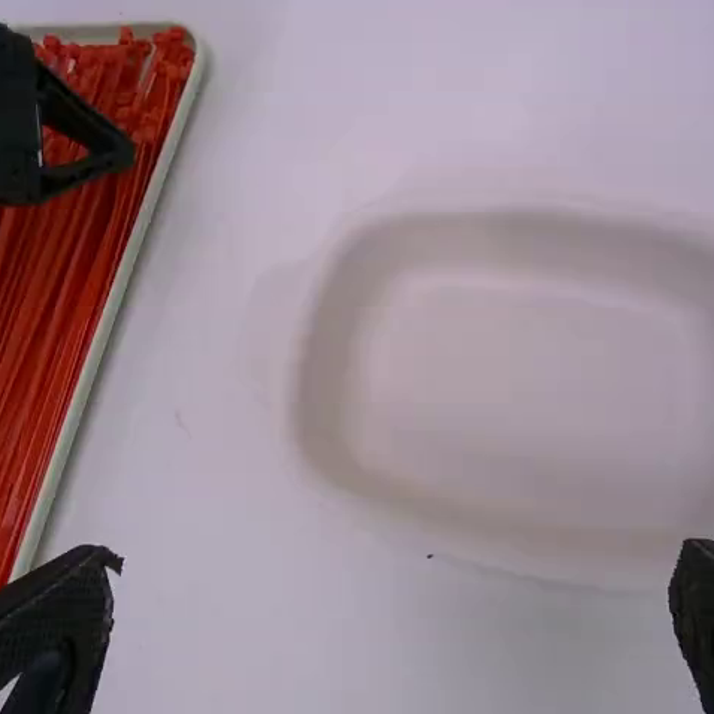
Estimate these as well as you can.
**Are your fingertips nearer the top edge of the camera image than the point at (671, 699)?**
yes

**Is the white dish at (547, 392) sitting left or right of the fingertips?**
right

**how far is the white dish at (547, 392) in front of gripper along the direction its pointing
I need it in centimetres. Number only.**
15.6

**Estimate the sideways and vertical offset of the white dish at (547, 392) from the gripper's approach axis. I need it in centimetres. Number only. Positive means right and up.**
(6.7, -5.1)

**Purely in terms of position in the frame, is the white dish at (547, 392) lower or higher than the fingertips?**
higher

